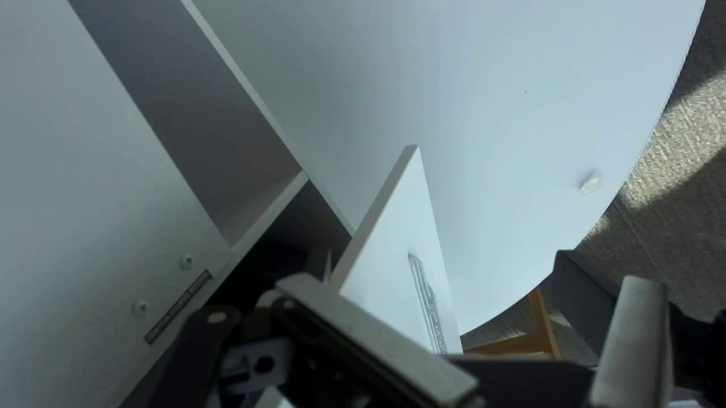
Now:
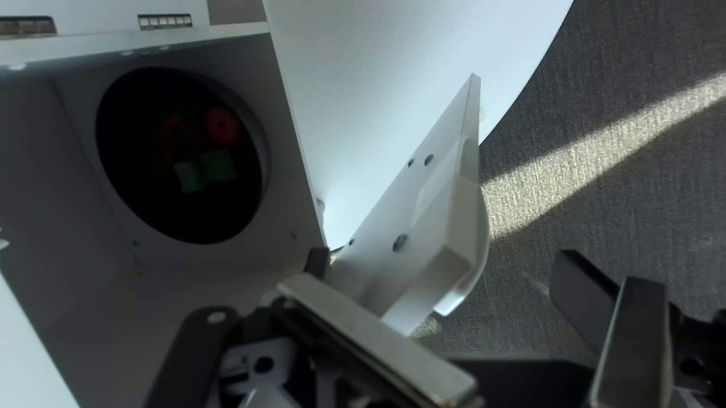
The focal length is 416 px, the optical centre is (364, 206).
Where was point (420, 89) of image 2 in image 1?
[504, 167]
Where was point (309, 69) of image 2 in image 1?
[369, 176]
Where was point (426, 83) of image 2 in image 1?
[510, 158]
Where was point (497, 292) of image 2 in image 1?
[668, 262]
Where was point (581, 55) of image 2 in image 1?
out of view
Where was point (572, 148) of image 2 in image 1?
out of view
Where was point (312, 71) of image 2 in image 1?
[373, 176]
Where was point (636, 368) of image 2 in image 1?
on the gripper
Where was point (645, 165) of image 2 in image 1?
out of view
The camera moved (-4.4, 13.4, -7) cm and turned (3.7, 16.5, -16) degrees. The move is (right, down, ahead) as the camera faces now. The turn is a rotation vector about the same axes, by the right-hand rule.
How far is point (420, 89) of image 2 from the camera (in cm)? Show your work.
Match in image 1: (504, 167)
Lens distortion: small
Corrected for the turn = (504, 167) rotated by (-3.7, -16.5, 16) degrees = (382, 217)
Parallax in y = 217 - 89 = 128 px
Pixels from centre = 217 - 206 = 11 px
Depth = (focal length * move down - pixels from centre * move ahead) / parallax = (416 * 13.4 - 11 * (-7)) / 128 = (5574.4 - (-77)) / 128 = 5651.4 / 128 = 44.2 cm
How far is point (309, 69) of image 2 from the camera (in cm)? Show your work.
Match in image 1: (369, 176)
Lens distortion: small
Corrected for the turn = (369, 176) rotated by (-3.7, -16.5, 16) degrees = (253, 188)
Parallax in y = 188 - 69 = 119 px
Pixels from centre = 188 - 206 = -18 px
Depth = (focal length * move down - pixels from centre * move ahead) / parallax = (416 * 13.4 - (-18) * (-7)) / 119 = (5574.4 - 126) / 119 = 5448.4 / 119 = 45.8 cm
